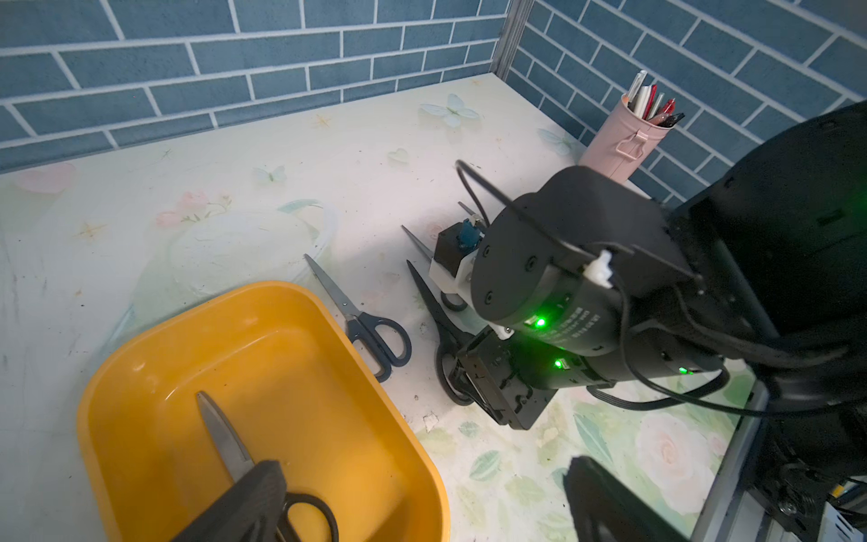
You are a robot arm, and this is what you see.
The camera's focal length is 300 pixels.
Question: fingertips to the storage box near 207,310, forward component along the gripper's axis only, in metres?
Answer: around 0.145 m

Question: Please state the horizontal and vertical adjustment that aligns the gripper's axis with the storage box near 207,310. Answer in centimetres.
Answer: left by 17.2 cm, then down by 3.5 cm

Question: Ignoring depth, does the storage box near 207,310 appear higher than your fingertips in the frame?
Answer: yes

